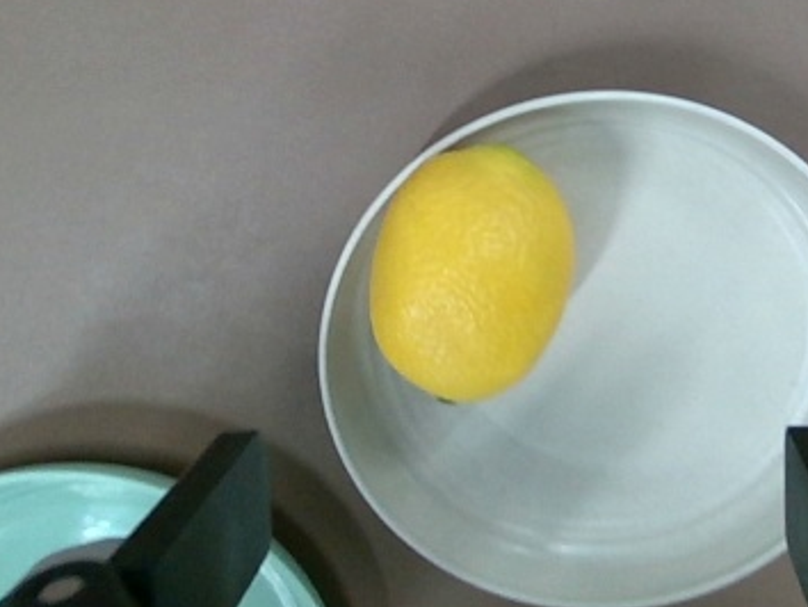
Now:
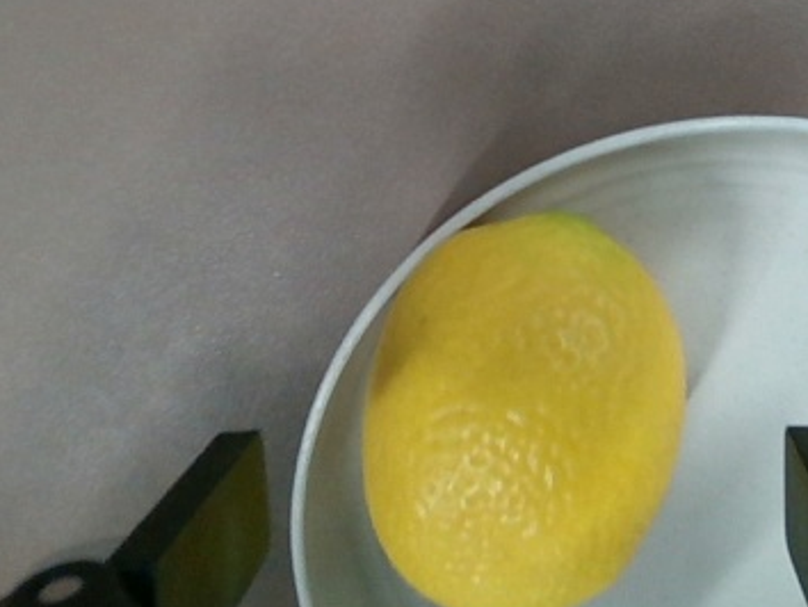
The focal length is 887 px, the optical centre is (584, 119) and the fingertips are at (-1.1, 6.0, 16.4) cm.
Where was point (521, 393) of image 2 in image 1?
[468, 247]
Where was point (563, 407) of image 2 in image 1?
[492, 257]
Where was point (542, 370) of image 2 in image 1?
[481, 235]
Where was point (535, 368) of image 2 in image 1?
[477, 233]
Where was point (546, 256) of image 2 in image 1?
[488, 169]
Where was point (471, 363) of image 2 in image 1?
[439, 229]
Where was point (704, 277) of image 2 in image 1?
[599, 197]
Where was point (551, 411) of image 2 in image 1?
[485, 259]
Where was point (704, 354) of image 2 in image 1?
[597, 248]
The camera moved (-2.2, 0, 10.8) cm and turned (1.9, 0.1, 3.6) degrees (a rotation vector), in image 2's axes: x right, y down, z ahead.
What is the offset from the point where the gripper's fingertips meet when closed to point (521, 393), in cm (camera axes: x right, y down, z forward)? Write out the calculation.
Same point in image 1: (468, 247)
Lens distortion: small
Corrected for the turn = (468, 247) rotated by (-1.9, -0.1, -3.6) degrees = (475, 284)
Disparity in y = 284 - 393 = -109 px
Pixels from centre = 284 - 119 = 165 px
Depth = (focal length * move down - pixels from centre * move ahead) / disparity = (887 * 0 - 165 * 10.8) / (-109) = (0 - 1782) / (-109) = -1782 / (-109) = 16.3 cm
Right of the camera = (x - centre x) * depth / focal length = (521 - 584) * 16.3 / 887 = -1.2 cm
Down from the camera = (y - centre y) * depth / focal length = (393 - 119) * 16.3 / 887 = 5.0 cm
From the fingertips = (right, down, depth) - fingertips = (-1.2, 5.0, 16.3) - (-1.1, 6.0, 16.4) = (-0.1, -1.0, -0.1) cm
Would closing now pinch that exact spot? yes
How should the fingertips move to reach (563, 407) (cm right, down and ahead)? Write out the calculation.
Same point in image 1: (492, 257)
Lens distortion: small
Corrected for the turn = (492, 257) rotated by (-1.9, -0.1, -3.6) degrees = (500, 293)
Disparity in y = 293 - 407 = -114 px
Pixels from centre = 293 - 119 = 174 px
Depth = (focal length * move down - pixels from centre * move ahead) / disparity = (887 * 0 - 174 * 10.8) / (-114) = (0 - 1879.2) / (-114) = -1879.2 / (-114) = 16.5 cm
Right of the camera = (x - centre x) * depth / focal length = (563 - 584) * 16.5 / 887 = -0.4 cm
Down from the camera = (y - centre y) * depth / focal length = (407 - 119) * 16.5 / 887 = 5.4 cm
From the fingertips = (right, down, depth) - fingertips = (-0.4, 5.4, 16.5) - (-1.1, 6.0, 16.4) = (0.7, -0.6, 0.1) cm
Would closing now pinch that exact spot? yes
